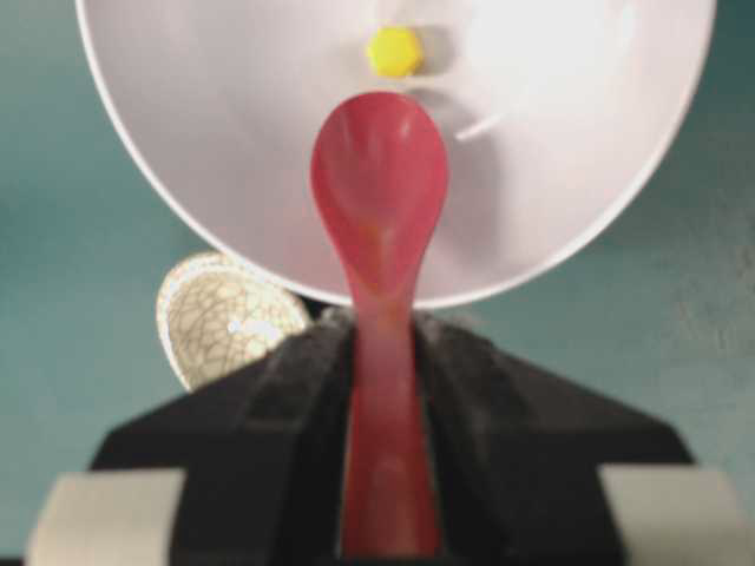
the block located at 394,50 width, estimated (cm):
1.5
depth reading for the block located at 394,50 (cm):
20.9
